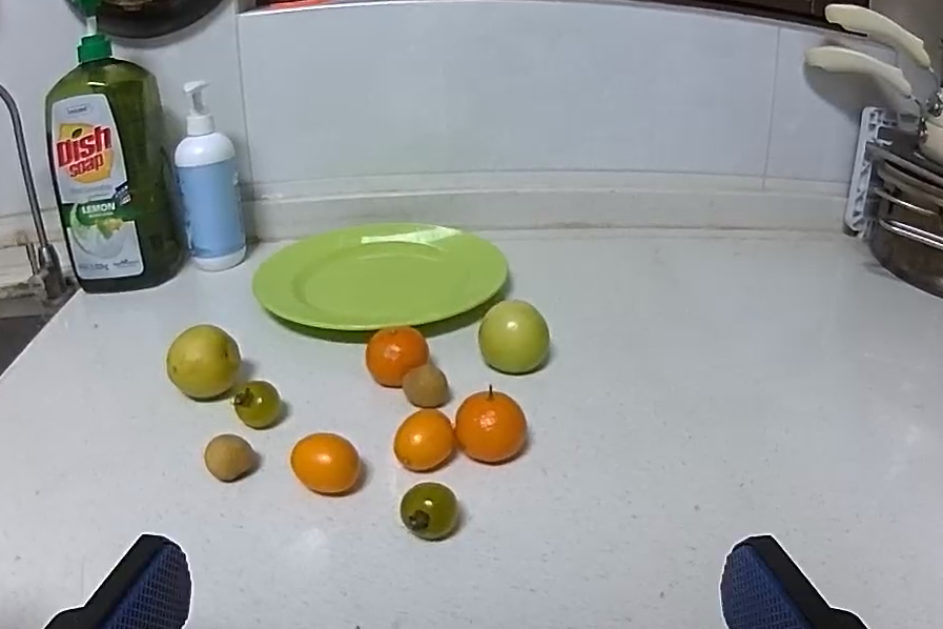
If I poke the yellow-green pear on its right side, will it slide toward the centre of the photo?
no

Which way would a fan aimed from the green apple at the yellow-green pear push the air, left or right as seen by the camera?
left

